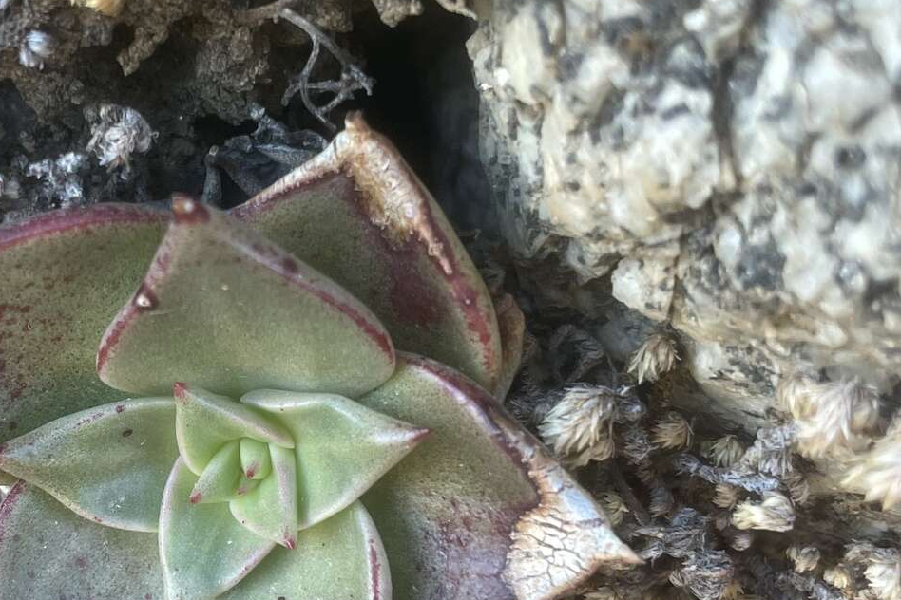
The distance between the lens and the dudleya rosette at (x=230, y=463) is 136 millimeters.
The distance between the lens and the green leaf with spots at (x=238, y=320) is 128 millimeters.
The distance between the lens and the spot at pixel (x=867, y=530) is 141 millimeters.
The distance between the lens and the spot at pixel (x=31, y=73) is 141 millimeters.
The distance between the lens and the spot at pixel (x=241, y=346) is 131 millimeters.
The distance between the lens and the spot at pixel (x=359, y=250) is 130 millimeters.
